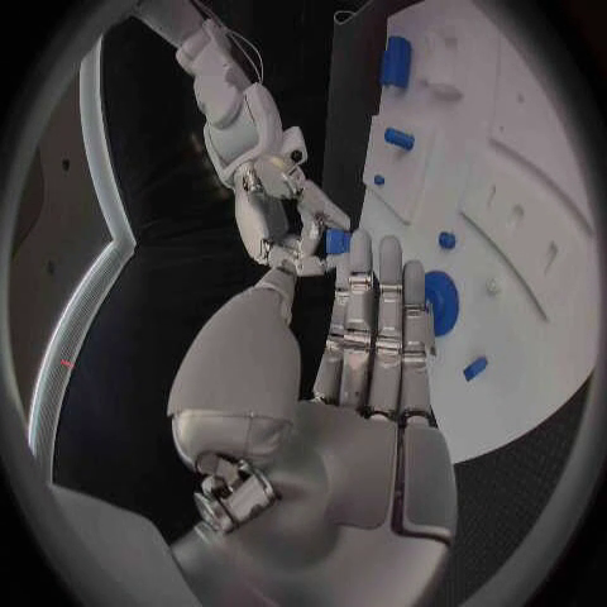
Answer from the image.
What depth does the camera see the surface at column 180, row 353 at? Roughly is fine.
67 centimeters.
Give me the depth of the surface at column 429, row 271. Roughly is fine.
17 centimeters.
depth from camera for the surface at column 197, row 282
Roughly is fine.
95 centimeters.
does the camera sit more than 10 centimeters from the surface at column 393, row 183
Yep.
